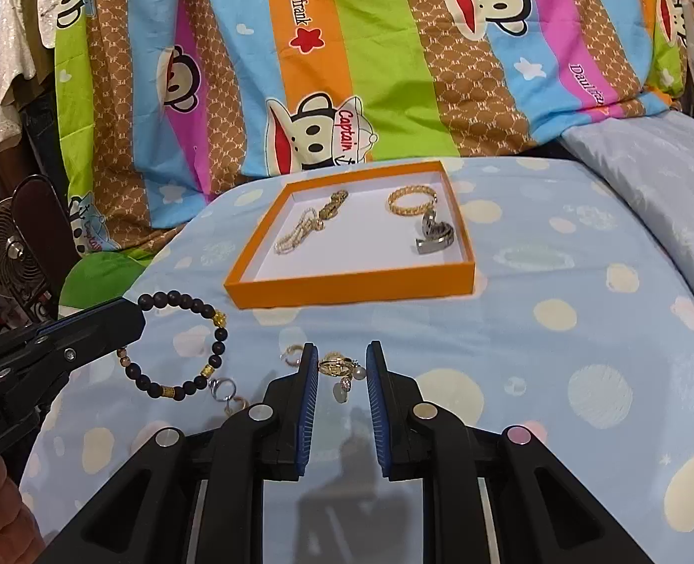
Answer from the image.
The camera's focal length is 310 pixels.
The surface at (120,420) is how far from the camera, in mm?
It's 205 mm away.
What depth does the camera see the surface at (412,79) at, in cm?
The depth is 45.8 cm.
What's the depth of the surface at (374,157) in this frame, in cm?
Around 50.8 cm.
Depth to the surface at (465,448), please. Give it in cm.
Around 6.4 cm.
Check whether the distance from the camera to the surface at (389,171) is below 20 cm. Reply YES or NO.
NO
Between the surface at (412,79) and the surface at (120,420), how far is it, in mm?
Somewhere around 638 mm.
